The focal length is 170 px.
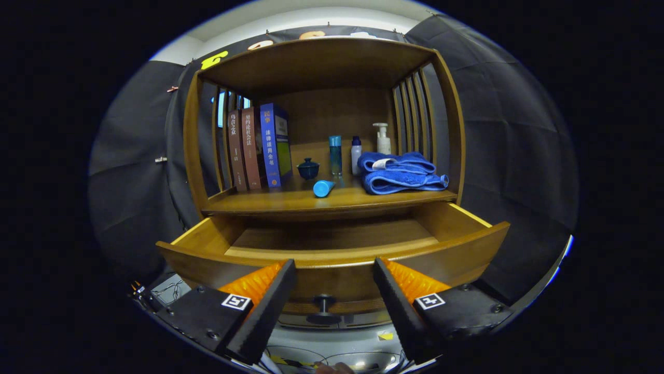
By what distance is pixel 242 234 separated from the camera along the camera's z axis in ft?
1.413

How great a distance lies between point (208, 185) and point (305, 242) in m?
0.975

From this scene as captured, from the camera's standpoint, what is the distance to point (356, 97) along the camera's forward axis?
1.717 feet

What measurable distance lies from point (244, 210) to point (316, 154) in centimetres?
37.6

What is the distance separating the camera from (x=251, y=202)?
33.3 cm

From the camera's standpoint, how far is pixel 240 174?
42.2cm

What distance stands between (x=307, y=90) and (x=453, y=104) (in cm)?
48.5

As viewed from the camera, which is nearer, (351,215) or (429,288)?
(429,288)

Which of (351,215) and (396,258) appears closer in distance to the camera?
(396,258)

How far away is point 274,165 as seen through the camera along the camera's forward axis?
0.430 meters

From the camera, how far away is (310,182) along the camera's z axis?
46.9 centimetres

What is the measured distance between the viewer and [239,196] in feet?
1.261

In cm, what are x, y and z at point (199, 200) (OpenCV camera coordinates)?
(-30.1, 1.8, 28.7)

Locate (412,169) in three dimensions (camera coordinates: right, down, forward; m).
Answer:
(0.160, -0.059, 0.328)

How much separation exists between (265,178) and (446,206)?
472mm

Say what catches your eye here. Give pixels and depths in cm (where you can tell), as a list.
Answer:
- pump bottle (383, 139): 49.4 cm
- small white bottle (356, 155)
- dark blue lidded cup (307, 168): 48.7 cm
- countertop (290, 200): 33.5 cm
- folded blue towel (402, 166): 33.3 cm
- small blue tube (323, 188): 33.3 cm

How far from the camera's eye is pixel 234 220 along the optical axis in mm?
398

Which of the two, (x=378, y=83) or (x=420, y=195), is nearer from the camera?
(x=420, y=195)
